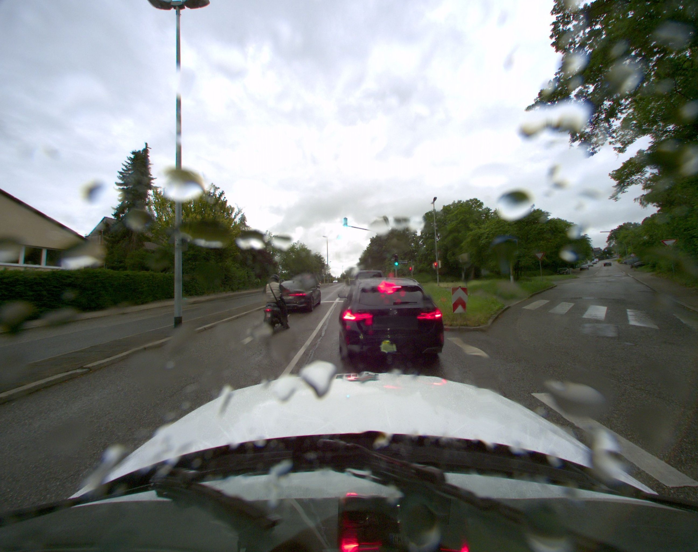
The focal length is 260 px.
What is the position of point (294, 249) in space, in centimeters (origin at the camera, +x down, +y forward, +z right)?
(-744, 7995, -1811)

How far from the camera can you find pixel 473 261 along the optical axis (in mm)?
20178

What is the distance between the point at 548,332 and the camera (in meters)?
6.40

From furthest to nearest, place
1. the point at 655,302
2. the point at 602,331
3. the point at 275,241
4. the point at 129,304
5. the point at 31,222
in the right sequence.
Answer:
the point at 275,241 > the point at 31,222 > the point at 129,304 > the point at 655,302 > the point at 602,331

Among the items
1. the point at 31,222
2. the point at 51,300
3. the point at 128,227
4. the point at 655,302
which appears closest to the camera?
the point at 655,302

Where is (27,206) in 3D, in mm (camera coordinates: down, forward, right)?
(-4682, 18267, -22864)

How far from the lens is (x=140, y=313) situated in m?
14.3

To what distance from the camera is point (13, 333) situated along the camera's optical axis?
367 inches

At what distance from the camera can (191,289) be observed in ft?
76.5

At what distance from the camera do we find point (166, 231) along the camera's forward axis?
2382 cm

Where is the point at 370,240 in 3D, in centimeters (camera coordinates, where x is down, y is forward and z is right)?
(-940, 7359, 467)

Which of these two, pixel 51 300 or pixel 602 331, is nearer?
pixel 602 331

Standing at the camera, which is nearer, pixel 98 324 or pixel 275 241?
pixel 98 324

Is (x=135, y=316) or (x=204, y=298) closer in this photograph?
(x=135, y=316)

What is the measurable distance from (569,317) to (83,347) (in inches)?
538

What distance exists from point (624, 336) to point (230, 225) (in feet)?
103

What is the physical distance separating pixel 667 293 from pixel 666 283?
7212mm

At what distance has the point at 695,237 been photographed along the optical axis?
11904 mm

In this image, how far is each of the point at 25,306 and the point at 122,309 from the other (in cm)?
438

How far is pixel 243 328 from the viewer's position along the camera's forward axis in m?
8.26

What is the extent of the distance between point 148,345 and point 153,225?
76.9ft

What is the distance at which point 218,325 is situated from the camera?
28.7 feet

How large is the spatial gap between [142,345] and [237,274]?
2843cm
